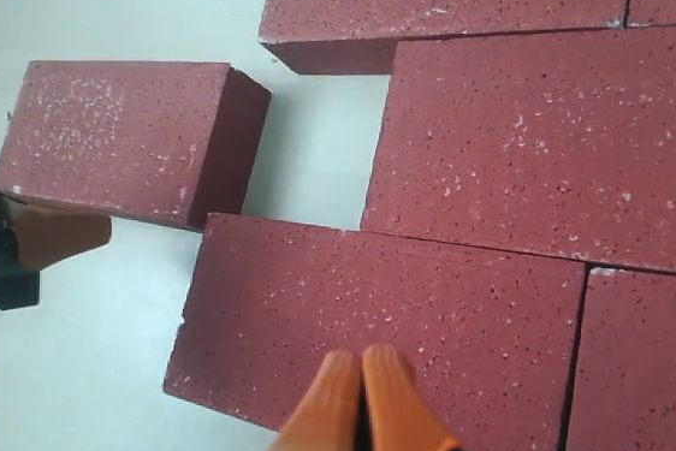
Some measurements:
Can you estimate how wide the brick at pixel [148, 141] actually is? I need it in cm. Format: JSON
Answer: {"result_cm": 12.2}
